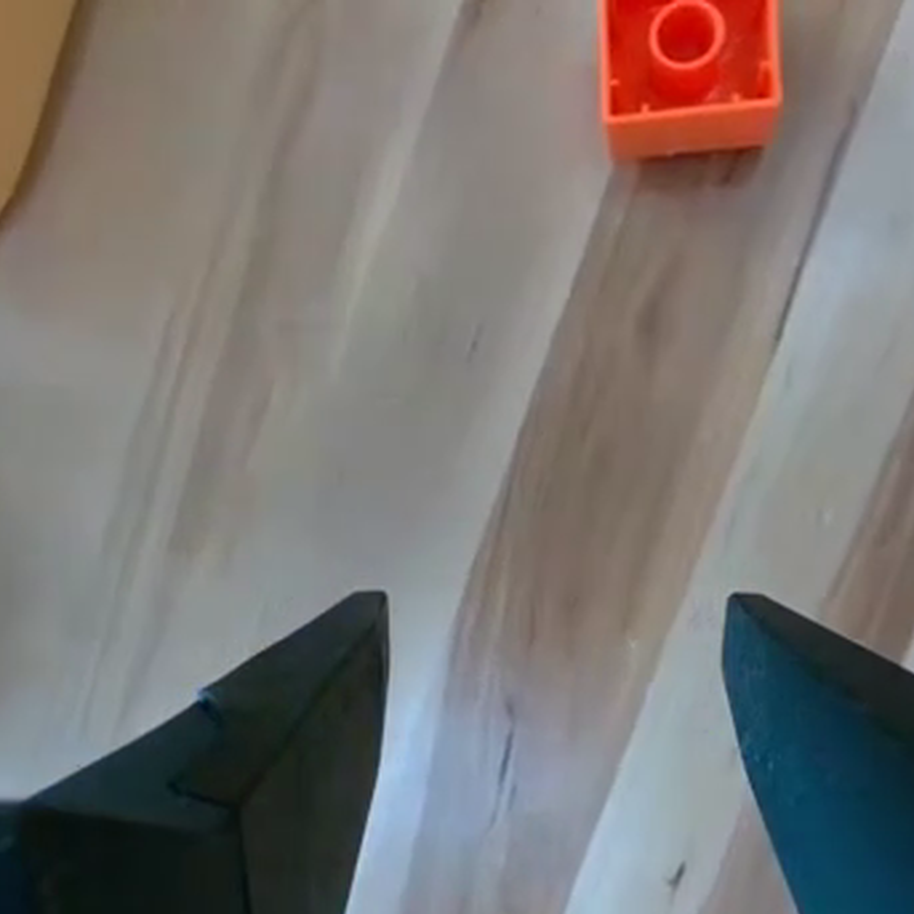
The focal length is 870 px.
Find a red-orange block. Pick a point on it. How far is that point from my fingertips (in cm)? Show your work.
Where the fingertips would meet: pixel (571, 638), depth ≈ 11.0 cm
Red-orange block: pixel (688, 57), depth ≈ 16.3 cm
Ahead = object depth - fingertip depth = 16.3 - 11.0 = 5.3 cm
Right of the fingertips ≈ 2.7 cm
Down from the fingertips ≈ -10.1 cm
Total distance = √(ahead² + right² + down²) = √(5.3² + 2.7² + (-10.1)²) = 11.7 cm
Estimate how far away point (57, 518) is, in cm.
21.0
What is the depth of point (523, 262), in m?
0.186
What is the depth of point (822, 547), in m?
0.173
